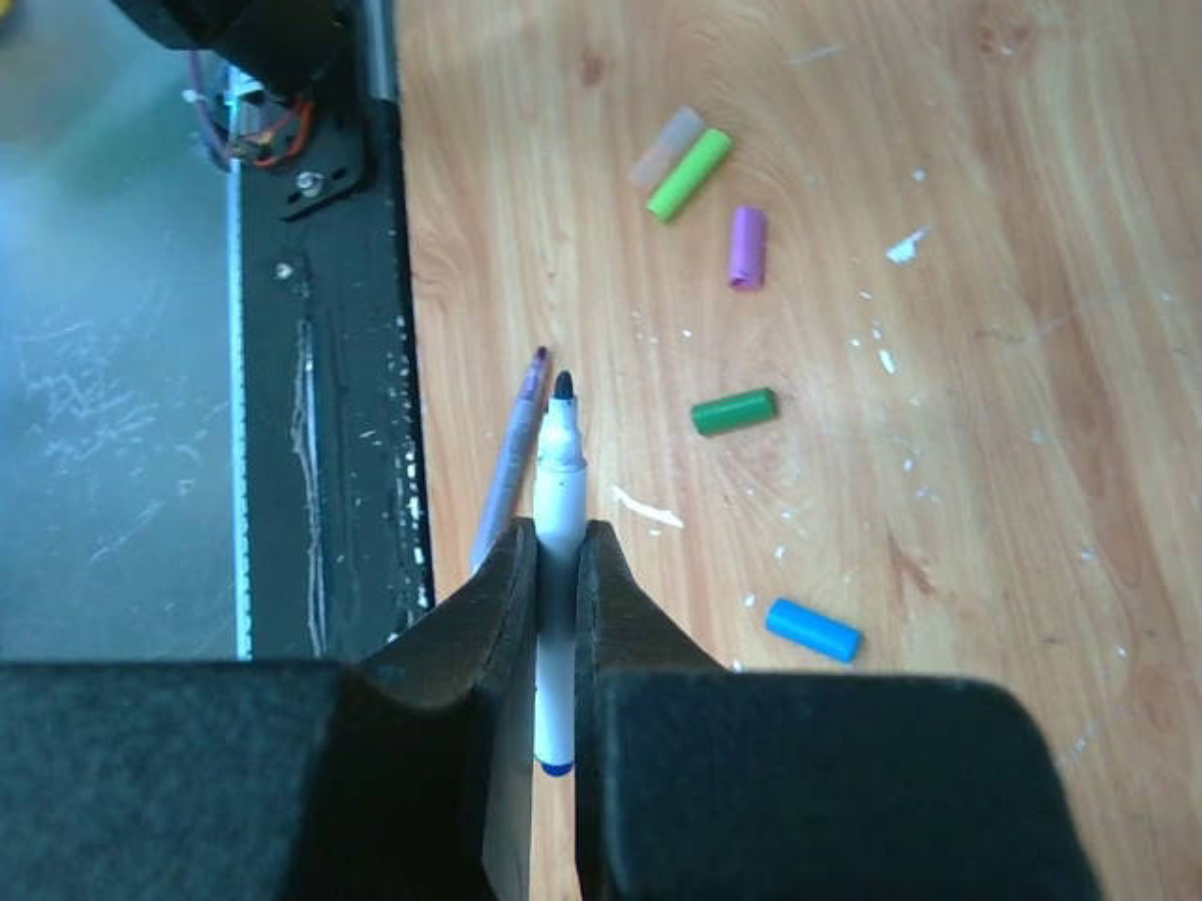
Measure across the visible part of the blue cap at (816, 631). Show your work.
Real span ≈ 3.1 cm
Endpoints: (768, 611), (855, 648)
Span in pixels = √((855 − 768)² + (648 − 611)²) = 95 px
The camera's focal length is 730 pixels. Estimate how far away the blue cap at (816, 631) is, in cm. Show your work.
Depth = focal length × real span ÷ span in pixels = 730 × 3.1 ÷ 95 = 23.8 cm
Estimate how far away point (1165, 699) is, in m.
0.212
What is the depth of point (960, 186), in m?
0.260
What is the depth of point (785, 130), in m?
0.294
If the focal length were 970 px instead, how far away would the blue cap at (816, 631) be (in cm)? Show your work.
Depth = focal length × real span ÷ span in pixels = 970 × 3.1 ÷ 95 = 31.7 cm
